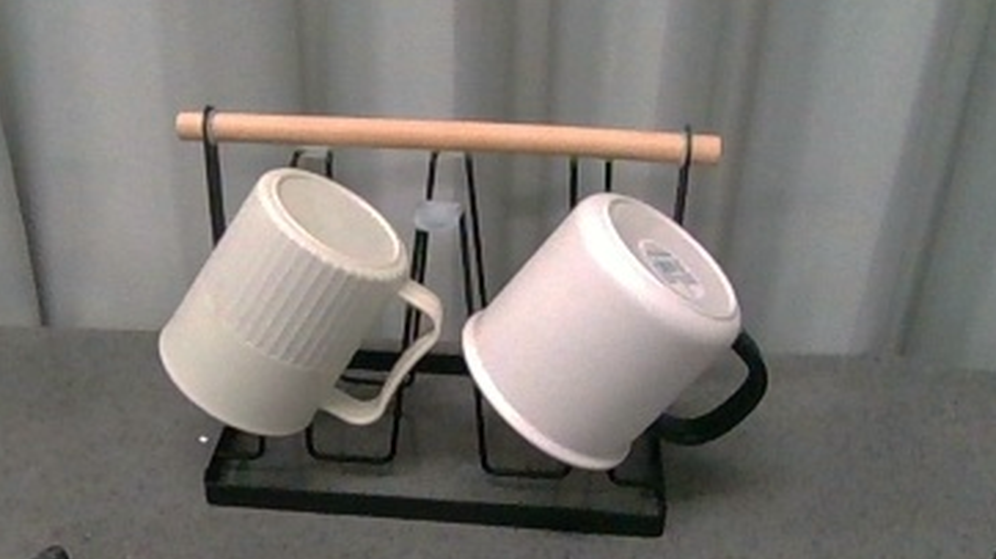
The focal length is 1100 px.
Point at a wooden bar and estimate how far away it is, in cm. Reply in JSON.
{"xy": [235, 125], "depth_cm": 51.5}
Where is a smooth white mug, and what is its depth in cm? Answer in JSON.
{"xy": [309, 262], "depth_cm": 44.7}
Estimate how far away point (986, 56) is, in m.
0.620
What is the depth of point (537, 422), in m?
0.462
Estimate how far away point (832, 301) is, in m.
0.670
